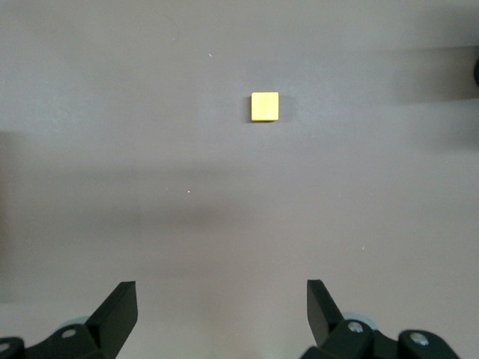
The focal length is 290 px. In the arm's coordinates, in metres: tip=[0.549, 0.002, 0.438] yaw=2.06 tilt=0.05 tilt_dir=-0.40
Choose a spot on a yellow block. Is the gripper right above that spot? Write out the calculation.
Yellow block: pixel (265, 102)
Going straight down, the gripper lands at: (242, 177)
Error right in the image ~ 0.044 m
Error up in the image ~ 0.145 m
Image right, in the arm's axes = (cos(yaw), sin(yaw)) = (cos(2.06), sin(2.06)) = (-0.470, 0.883)
Image up, in the arm's axes = (-sin(yaw), cos(yaw)) = (-0.883, -0.470)
Move = error right * image right + error up * image up = 0.044 * (-0.470, 0.883) + 0.145 * (-0.883, -0.470) = (-0.149, -0.029) m
Target = tip + move = (0.549, 0.002) + (-0.149, -0.029) = (0.400, -0.027) m
Length of the move = sqrt((-0.149)**2 + (-0.029)**2) = 0.152 m
Lined up (within 0.02 m)? 0.152 >= 0.02, so no
